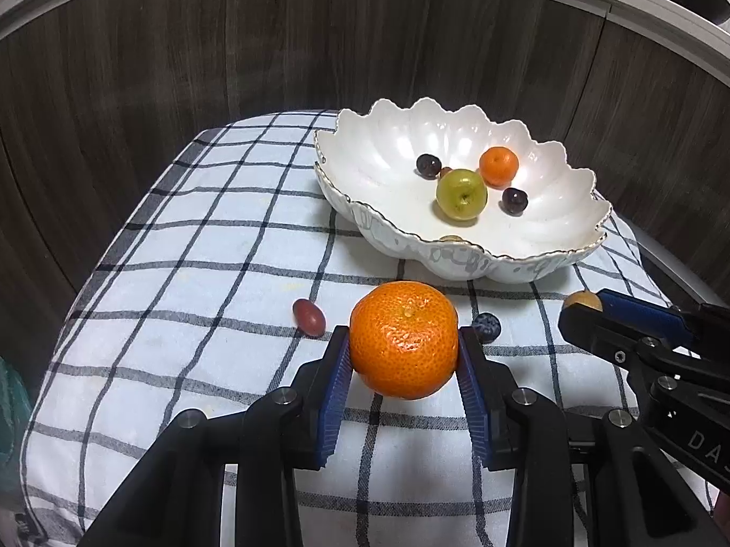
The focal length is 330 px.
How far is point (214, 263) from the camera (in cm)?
23.4
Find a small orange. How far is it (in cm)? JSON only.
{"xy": [497, 164], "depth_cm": 34.7}
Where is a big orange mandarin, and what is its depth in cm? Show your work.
Position in the image: (402, 332)
Endpoints: (349, 340), (458, 340)
Apparent size = 458 - 349 = 109 px
Actual size ≈ 3.7 cm
Distance = focal length · actual size / apparent size = 330 · 3.7 / 109 = 11.2 cm
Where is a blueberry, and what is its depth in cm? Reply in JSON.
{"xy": [488, 328], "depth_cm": 21.8}
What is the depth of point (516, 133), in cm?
37.9
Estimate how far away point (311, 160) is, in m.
0.365
